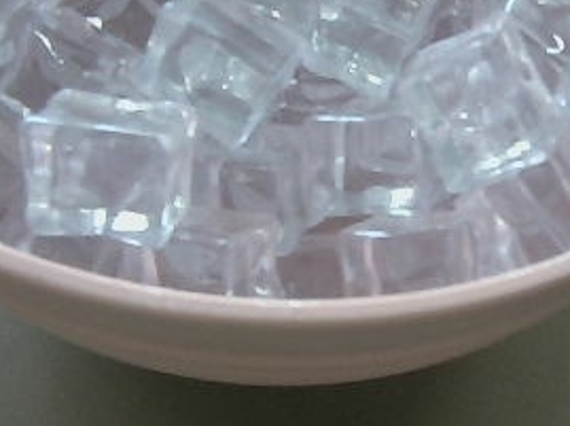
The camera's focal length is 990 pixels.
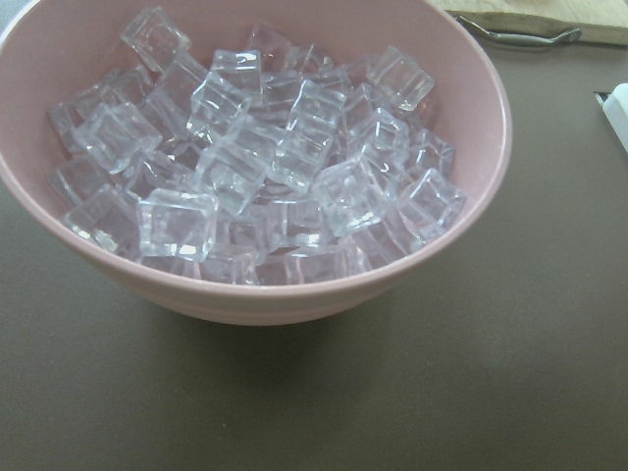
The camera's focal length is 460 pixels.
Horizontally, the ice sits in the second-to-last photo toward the left.
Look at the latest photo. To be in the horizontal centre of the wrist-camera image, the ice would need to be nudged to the right.
